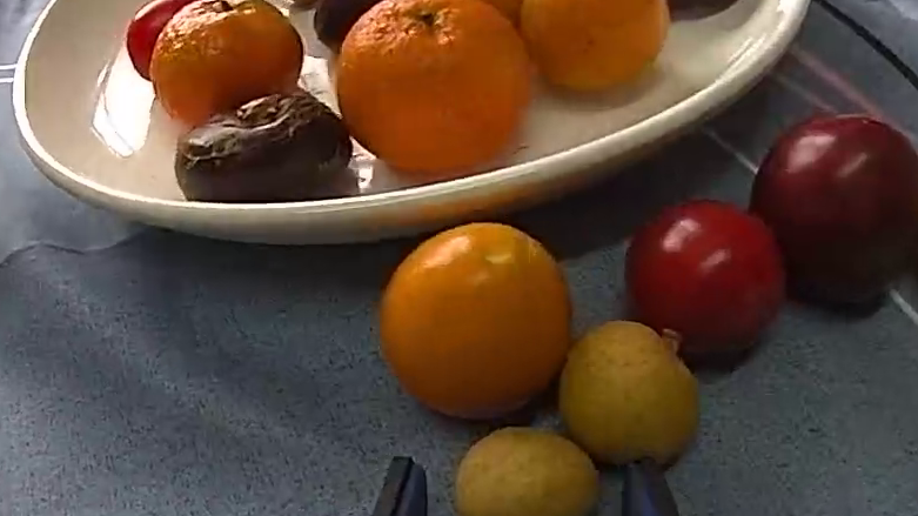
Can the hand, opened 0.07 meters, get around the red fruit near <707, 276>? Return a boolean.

True

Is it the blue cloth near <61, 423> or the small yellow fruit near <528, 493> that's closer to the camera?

small yellow fruit

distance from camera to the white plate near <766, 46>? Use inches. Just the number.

6.0

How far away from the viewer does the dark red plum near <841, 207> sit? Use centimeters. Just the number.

12.9

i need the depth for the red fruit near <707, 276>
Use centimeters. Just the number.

12.8

